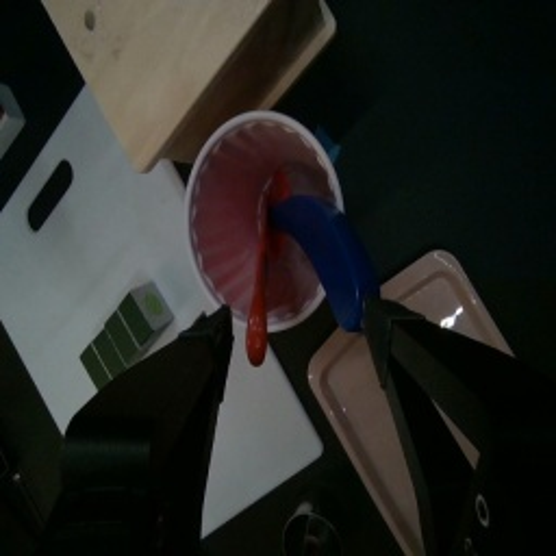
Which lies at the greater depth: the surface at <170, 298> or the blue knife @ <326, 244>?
The surface at <170, 298>

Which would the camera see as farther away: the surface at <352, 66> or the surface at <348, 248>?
The surface at <352, 66>

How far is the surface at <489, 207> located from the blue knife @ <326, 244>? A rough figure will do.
Roughly 7 inches

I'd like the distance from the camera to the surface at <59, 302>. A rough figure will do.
Roughly 15 inches

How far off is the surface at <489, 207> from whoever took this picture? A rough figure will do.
Roughly 11 inches

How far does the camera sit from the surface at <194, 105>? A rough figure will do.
Roughly 8 inches

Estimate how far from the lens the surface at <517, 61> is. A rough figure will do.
Roughly 10 inches

